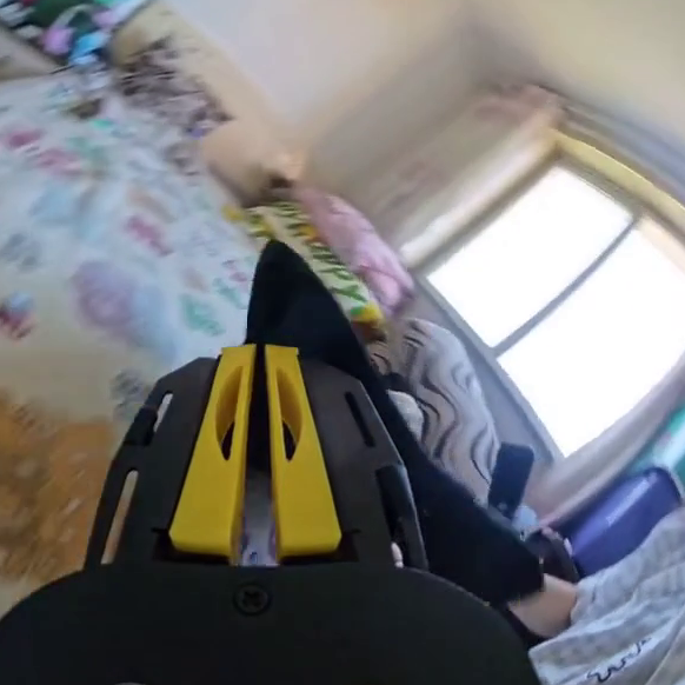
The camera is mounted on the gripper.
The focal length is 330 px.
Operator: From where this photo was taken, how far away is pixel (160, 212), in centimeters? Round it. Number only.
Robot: 78
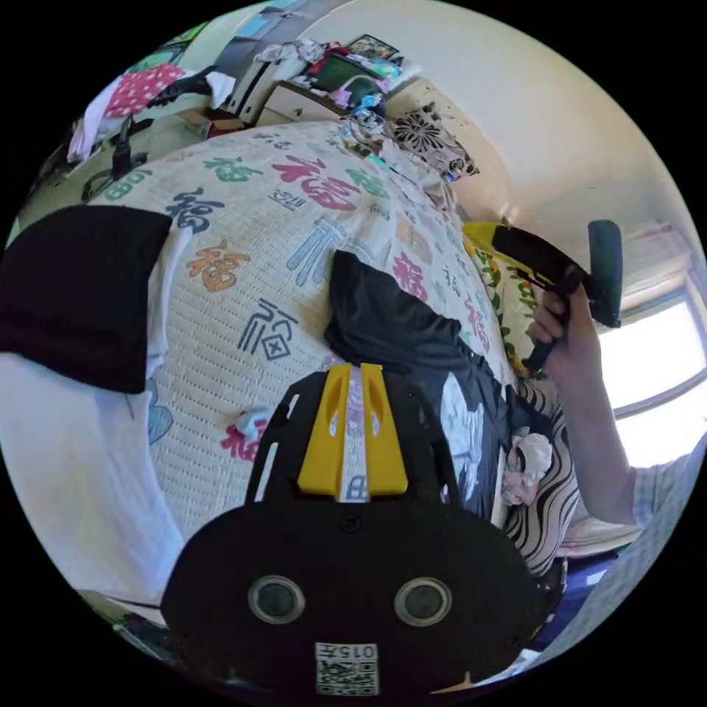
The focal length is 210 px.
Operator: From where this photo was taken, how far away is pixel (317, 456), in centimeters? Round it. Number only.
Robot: 7
